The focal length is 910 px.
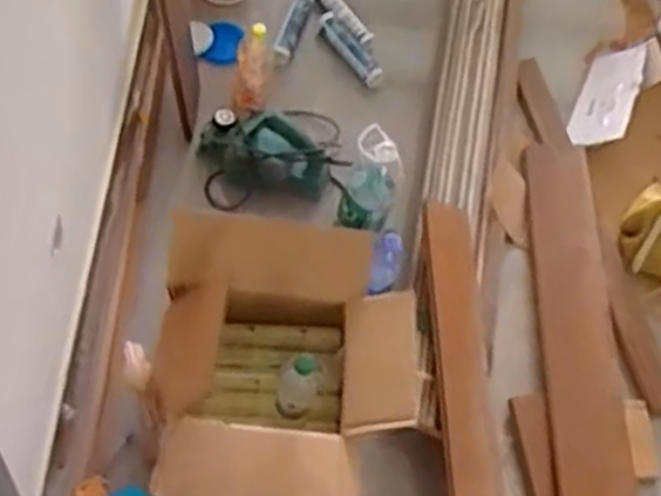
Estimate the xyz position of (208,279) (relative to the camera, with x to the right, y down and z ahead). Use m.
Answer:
(-0.211, 0.054, 1.558)

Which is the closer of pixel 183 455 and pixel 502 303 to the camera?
pixel 183 455

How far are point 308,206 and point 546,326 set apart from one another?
1.729ft

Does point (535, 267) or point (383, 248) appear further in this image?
point (535, 267)

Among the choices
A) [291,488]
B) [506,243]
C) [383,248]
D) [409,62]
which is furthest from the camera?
[409,62]

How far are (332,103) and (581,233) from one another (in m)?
0.623

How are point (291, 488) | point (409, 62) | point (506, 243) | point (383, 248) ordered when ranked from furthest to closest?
1. point (409, 62)
2. point (506, 243)
3. point (383, 248)
4. point (291, 488)

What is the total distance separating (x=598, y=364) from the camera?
1.780 meters

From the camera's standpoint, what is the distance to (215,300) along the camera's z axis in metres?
1.528

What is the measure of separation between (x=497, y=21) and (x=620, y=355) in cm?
79.2

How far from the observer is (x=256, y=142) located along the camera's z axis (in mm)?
1862

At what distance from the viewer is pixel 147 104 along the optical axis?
1992mm

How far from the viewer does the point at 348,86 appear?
211.3 centimetres

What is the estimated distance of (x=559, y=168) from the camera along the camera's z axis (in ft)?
6.489

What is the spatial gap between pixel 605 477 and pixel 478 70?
88.7 centimetres

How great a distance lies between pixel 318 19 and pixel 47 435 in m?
1.129

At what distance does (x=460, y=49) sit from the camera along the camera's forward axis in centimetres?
201.2

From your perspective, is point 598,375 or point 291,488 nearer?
point 291,488

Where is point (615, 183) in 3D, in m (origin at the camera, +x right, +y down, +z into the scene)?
(0.653, -0.148, 2.145)

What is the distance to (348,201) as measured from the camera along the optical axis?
175.3cm

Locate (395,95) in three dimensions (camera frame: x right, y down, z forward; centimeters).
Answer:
(14.7, -34.7, 209.7)

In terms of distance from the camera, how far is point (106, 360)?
1.639 metres

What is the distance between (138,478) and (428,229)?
0.717 meters
